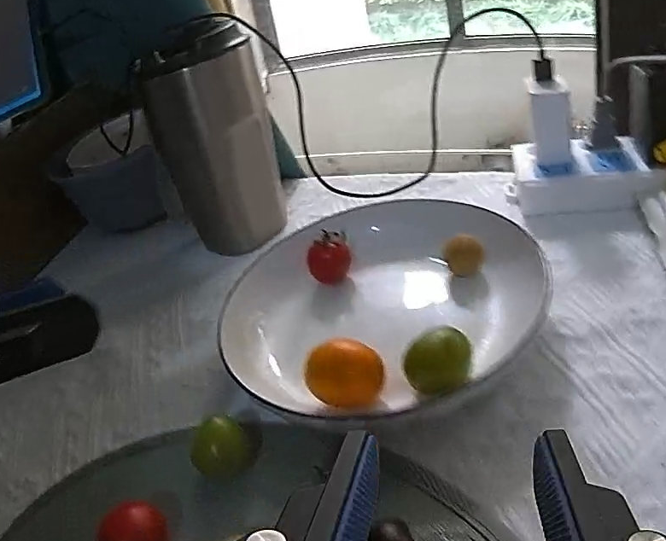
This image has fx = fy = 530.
If I'm looking through this camera, how far away is the orange fruit located at 345,374?
roughly 0.228 meters
Going by depth from the camera, is the white plate located at 505,244 the nearer one relative to the spot at 665,421? Yes or no?
no
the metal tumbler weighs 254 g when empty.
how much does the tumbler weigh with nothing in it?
it weighs 254 g when empty.
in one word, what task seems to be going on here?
sorting
Check if the green fruit located at 437,359 is closer to camera than the red cherry tomato located at 328,258. Yes or no?
yes
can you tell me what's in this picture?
a gripper is held over a cloth-covered table by a window, with small round fruits in a white dish and on a glassy plate, plus a metal tumbler and a power strip behind.
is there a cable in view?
yes, a black cable loops across in front of the window.
